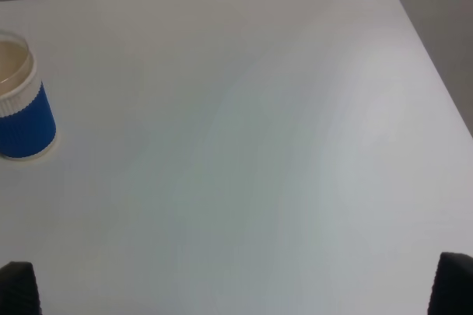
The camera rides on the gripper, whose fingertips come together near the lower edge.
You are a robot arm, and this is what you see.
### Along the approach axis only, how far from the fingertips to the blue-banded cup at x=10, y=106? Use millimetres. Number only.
277

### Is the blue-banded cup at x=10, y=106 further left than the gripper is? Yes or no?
Yes.

